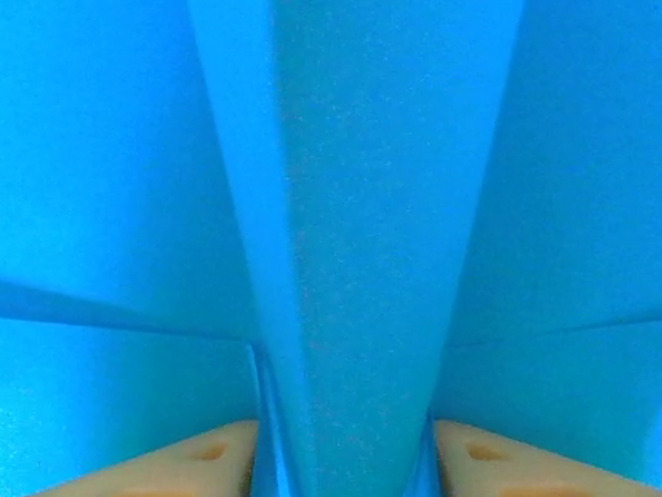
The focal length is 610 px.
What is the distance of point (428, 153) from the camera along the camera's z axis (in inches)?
2.53

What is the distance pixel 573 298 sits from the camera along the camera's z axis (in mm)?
75

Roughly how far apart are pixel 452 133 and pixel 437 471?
0.145 ft

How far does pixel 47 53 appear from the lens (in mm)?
63

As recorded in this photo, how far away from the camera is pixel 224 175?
0.069 m

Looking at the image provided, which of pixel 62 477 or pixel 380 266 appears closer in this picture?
pixel 380 266

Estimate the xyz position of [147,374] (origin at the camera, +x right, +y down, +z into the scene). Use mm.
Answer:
(-24, 16, 81)

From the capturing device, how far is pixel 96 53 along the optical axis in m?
0.063

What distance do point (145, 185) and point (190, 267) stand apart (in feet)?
0.037

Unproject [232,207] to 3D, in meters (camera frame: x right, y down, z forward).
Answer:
(-0.011, -0.005, 0.071)

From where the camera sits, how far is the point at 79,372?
3.16 inches

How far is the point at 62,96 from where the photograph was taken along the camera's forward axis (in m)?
0.065

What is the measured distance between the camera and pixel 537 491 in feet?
0.236

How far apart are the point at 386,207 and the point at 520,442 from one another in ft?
0.142

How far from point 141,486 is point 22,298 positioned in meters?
0.027
